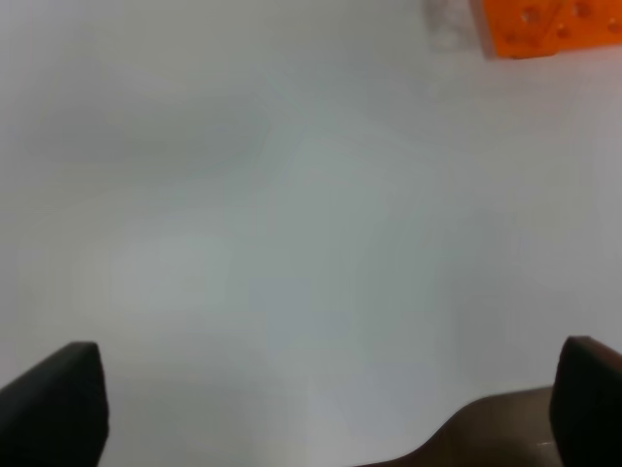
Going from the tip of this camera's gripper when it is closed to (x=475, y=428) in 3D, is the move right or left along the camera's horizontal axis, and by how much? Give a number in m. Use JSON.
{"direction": "right", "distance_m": 0.087}

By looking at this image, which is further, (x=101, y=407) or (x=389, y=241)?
(x=389, y=241)

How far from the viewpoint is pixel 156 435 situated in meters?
0.331

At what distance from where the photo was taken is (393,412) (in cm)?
34.0

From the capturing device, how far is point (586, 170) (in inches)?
15.58

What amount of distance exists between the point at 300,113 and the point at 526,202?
0.161 m

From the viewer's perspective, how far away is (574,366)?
115mm

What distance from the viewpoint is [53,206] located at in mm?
377

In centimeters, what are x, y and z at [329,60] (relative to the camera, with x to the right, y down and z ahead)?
(0.9, -12.5, 41.9)

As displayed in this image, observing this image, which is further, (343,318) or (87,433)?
(343,318)

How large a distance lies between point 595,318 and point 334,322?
158mm

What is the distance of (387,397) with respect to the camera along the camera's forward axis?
0.342 metres

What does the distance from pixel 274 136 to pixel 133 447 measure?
0.209 meters

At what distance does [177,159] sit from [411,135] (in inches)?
6.20

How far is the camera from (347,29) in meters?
0.429

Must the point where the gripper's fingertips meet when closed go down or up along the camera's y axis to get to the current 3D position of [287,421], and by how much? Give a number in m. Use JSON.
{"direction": "down", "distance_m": 0.074}

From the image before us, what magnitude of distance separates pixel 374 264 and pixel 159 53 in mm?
212

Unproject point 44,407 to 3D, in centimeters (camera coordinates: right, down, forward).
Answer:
(-4.5, 2.8, 9.8)

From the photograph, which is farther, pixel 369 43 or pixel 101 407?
pixel 369 43

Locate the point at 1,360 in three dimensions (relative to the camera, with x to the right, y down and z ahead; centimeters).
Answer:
(-18.2, 7.1, 34.3)

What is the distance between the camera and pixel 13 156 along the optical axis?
38.9 centimetres

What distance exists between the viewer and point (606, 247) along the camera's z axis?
37.7 cm

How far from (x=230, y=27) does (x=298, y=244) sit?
171mm

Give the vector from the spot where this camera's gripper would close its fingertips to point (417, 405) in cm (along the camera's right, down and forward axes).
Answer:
(5.4, 6.7, 21.8)

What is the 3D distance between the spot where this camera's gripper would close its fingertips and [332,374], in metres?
0.228
